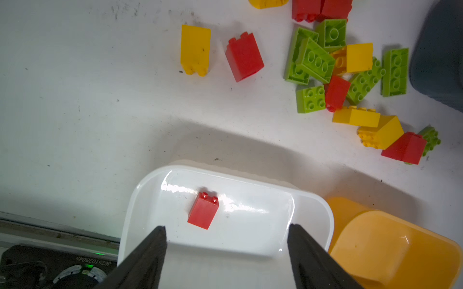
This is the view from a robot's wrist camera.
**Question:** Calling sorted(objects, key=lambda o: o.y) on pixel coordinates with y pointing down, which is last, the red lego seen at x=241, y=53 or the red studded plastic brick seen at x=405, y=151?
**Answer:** the red studded plastic brick

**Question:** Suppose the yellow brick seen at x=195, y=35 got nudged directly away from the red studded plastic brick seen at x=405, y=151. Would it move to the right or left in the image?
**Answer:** left

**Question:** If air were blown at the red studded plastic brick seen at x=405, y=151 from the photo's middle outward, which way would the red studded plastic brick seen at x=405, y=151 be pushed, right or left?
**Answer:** right

